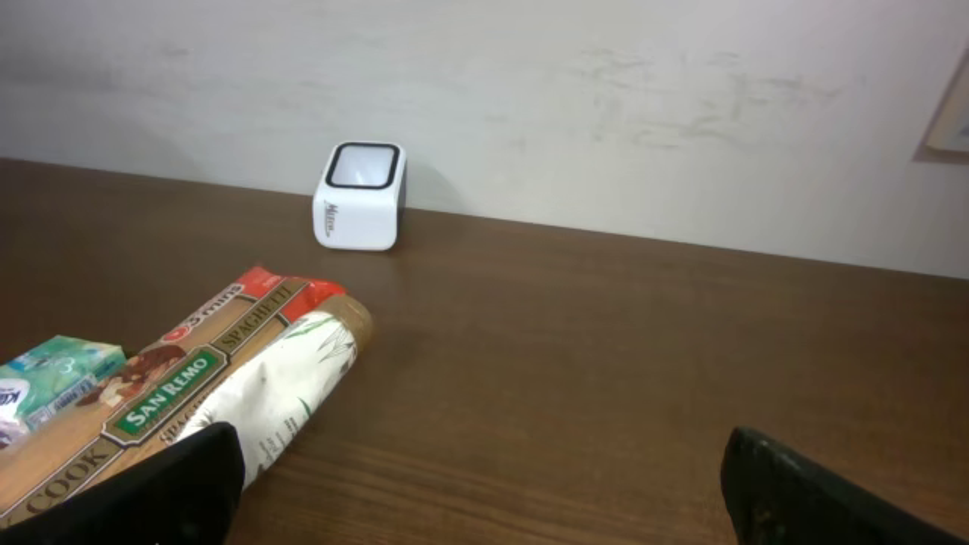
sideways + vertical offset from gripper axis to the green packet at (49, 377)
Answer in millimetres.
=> It's 241 millimetres to the left and 96 millimetres down.
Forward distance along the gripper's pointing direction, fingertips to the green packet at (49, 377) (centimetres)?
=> Looks like 14.8 centimetres.
